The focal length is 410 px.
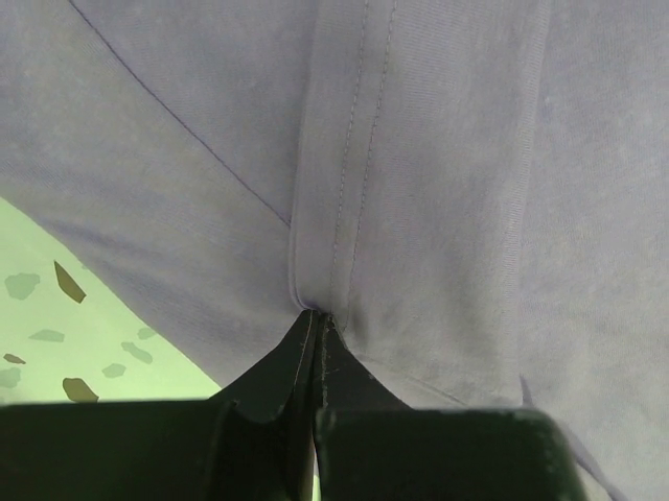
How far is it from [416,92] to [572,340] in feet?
0.360

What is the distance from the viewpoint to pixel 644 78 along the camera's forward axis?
0.373 ft

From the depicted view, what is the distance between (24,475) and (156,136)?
0.368ft

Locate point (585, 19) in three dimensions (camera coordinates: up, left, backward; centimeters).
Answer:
(6.3, -6.5, -10.8)

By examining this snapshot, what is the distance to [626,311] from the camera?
0.147m

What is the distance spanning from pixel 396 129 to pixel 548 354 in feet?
0.343

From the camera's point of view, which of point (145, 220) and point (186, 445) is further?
point (145, 220)

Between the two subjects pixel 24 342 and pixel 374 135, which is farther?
pixel 24 342

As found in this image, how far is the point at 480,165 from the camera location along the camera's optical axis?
0.400ft

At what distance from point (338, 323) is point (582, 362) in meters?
0.097

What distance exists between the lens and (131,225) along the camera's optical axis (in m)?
0.137

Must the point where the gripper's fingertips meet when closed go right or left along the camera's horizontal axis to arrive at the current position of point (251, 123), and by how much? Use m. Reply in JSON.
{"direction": "left", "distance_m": 0.019}

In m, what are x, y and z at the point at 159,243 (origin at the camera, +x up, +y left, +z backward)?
(0.003, 0.063, -0.140)

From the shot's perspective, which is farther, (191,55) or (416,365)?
(416,365)

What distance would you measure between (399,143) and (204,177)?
0.062 metres

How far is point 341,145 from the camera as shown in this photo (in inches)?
4.78

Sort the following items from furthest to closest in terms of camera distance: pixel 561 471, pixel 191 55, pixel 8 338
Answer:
pixel 8 338 → pixel 191 55 → pixel 561 471

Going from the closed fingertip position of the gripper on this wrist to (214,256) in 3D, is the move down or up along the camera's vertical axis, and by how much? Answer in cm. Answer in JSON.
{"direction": "up", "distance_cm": 2.4}

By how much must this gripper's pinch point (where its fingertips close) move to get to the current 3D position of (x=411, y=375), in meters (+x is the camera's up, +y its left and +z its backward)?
(-0.023, -0.035, -0.009)

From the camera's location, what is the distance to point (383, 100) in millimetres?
115

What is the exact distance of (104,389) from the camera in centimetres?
17.9

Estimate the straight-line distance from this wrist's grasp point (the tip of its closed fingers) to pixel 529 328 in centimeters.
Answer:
7.8

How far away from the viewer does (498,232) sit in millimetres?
129

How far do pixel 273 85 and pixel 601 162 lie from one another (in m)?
0.102

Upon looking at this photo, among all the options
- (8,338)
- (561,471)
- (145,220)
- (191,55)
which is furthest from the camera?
(8,338)

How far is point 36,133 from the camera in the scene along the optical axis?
0.408ft

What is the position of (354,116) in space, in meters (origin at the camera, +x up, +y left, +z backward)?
(0.040, -0.004, -0.118)
